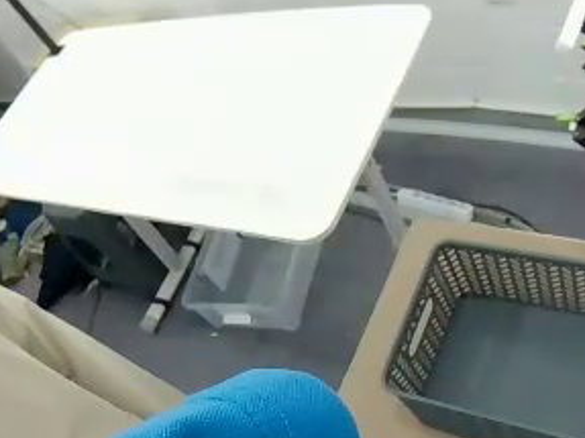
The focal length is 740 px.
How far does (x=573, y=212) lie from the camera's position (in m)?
2.10

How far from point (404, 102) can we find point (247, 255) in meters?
0.76

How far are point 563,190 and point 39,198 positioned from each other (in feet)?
4.91

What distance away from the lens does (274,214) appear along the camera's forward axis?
130.5cm

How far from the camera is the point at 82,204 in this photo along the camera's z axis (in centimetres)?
157.3

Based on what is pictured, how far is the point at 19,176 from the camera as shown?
1752 mm

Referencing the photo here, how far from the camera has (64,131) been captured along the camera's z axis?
1.77m

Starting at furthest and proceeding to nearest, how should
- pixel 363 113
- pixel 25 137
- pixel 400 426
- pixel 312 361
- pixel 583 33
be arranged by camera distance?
1. pixel 312 361
2. pixel 25 137
3. pixel 363 113
4. pixel 400 426
5. pixel 583 33

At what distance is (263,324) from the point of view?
229.2 centimetres

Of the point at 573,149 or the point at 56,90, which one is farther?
the point at 573,149

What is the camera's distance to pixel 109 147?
1640mm

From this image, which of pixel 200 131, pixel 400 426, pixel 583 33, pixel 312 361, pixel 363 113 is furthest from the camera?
pixel 312 361

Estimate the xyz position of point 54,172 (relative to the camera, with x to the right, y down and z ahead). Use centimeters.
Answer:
(-55.8, -11.9, 168.8)

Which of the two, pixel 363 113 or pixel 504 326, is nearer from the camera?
pixel 504 326

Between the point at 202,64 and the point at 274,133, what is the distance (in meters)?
0.35

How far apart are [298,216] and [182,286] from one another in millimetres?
1299

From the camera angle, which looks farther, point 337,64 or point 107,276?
point 107,276

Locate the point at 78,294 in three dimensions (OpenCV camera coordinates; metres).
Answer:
(-0.826, 0.285, 2.774)

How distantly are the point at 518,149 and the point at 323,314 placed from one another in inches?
32.42

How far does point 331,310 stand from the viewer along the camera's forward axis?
7.413 feet

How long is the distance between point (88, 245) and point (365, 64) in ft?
4.93

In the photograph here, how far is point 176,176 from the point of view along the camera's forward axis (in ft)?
4.86

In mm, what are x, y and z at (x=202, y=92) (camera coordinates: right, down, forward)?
(-192, -280, 1612)
